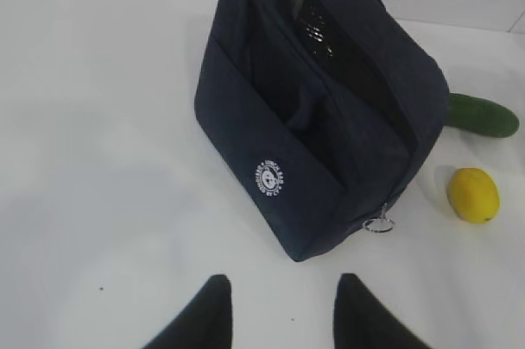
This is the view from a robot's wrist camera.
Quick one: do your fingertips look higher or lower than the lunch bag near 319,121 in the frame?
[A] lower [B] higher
[A] lower
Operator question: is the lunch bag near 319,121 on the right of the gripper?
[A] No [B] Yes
[B] Yes
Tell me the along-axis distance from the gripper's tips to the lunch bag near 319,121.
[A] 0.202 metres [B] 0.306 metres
[A] 0.202 metres
